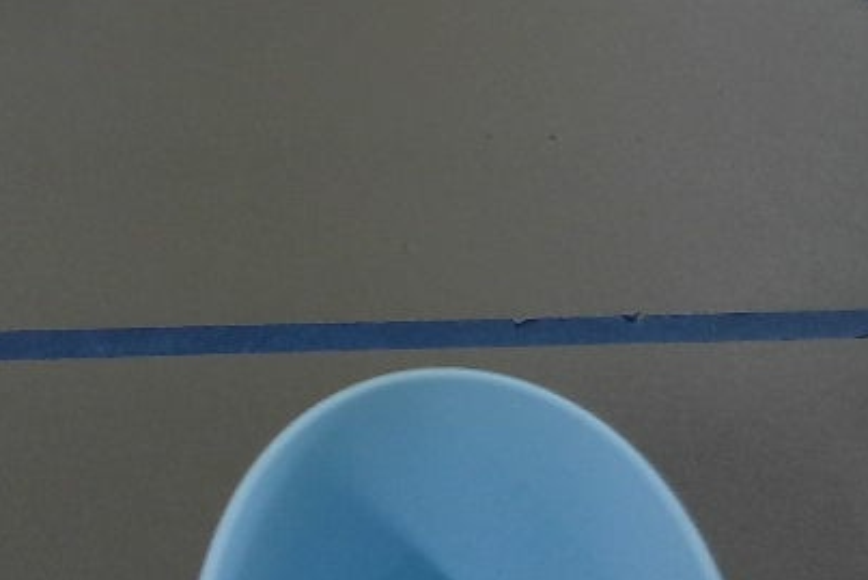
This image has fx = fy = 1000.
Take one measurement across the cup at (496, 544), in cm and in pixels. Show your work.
Physical size ≈ 7.0 cm
Endpoints: (212, 544), (705, 544)
Apparent size = 705 − 212 = 493 px
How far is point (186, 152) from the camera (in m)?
0.323
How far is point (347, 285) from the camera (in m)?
0.285
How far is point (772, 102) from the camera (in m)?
0.350
